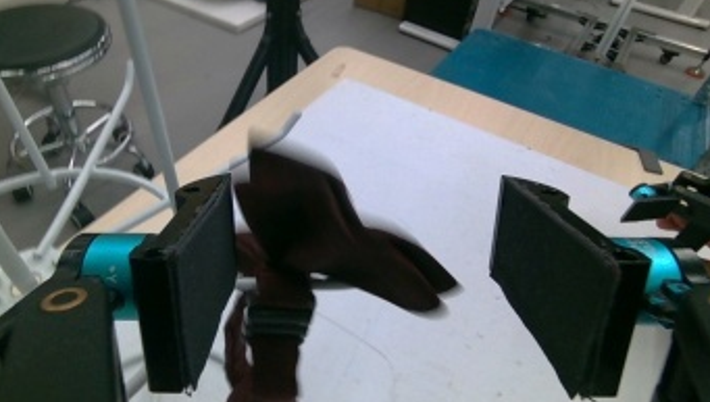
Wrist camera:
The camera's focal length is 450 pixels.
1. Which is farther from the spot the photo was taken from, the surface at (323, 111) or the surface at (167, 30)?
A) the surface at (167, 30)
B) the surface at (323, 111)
A
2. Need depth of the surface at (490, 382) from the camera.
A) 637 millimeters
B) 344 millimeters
B
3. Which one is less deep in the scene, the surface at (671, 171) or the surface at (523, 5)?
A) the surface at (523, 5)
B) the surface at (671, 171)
B
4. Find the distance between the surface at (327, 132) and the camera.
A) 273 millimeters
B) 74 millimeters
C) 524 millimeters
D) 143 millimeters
C
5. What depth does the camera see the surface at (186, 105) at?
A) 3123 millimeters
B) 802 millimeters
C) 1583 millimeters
C
